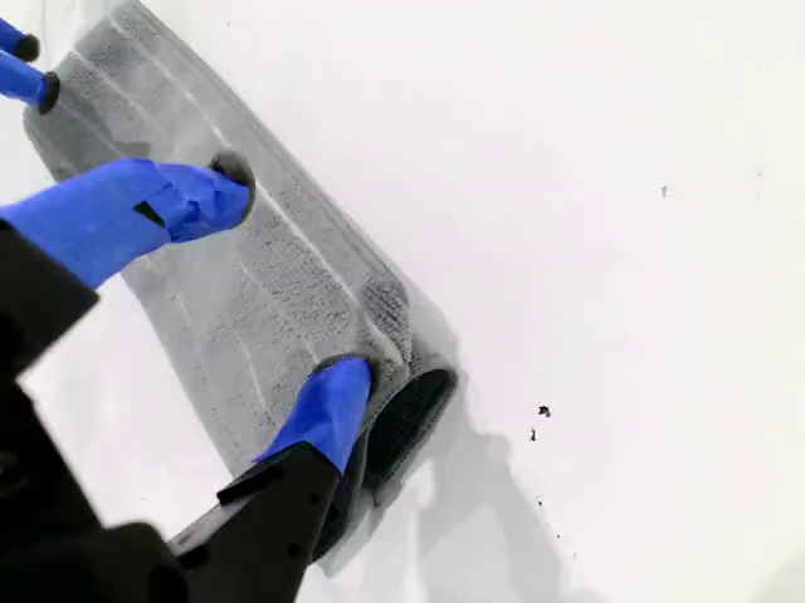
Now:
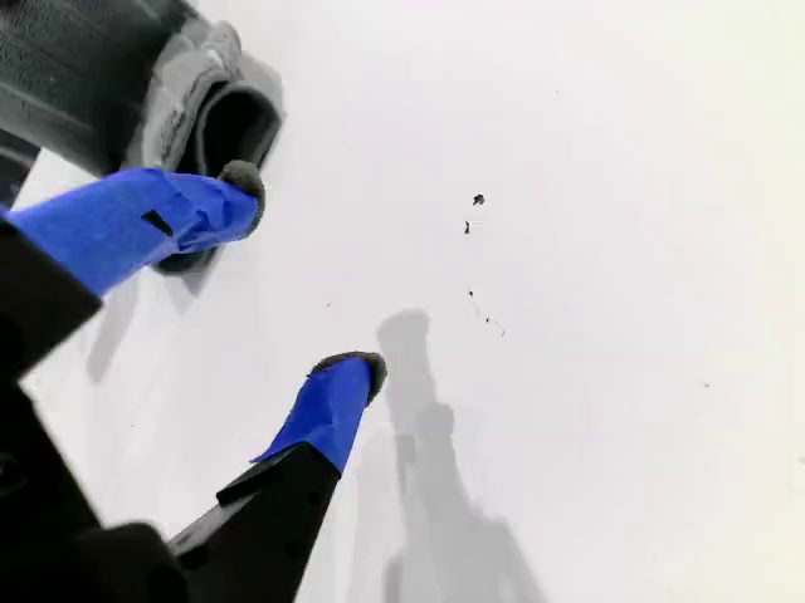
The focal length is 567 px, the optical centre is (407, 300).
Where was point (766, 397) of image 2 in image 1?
out of view
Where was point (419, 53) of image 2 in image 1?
[481, 233]
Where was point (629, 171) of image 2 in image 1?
[687, 443]
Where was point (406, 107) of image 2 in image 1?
[468, 286]
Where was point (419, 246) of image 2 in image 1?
[484, 436]
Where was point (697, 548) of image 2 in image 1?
out of view
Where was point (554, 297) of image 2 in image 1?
[615, 531]
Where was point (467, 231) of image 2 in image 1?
[533, 440]
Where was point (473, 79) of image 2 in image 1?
[540, 288]
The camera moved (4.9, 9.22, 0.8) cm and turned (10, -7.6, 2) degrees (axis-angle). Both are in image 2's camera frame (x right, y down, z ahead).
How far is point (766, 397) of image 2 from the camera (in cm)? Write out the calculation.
In image 1: out of view, so can't triangulate
Estimated depth ~ 10.1 cm
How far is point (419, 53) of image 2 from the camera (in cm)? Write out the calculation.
In image 1: (481, 233)
Lens distortion: small
Without the rotation = (481, 233) rotated by (-10, 7.6, -2) degrees = (558, 328)
Parallax in y = 328 - 53 = 275 px
Pixels from centre = 328 - 300 = 28 px
Depth = (focal length * move down - pixels from centre * move ahead) / parallax = (567 * 9.22 - 28 * 0.8) / 275 = (5227.74 - 22.4) / 275 = 5205.34 / 275 = 18.9 cm
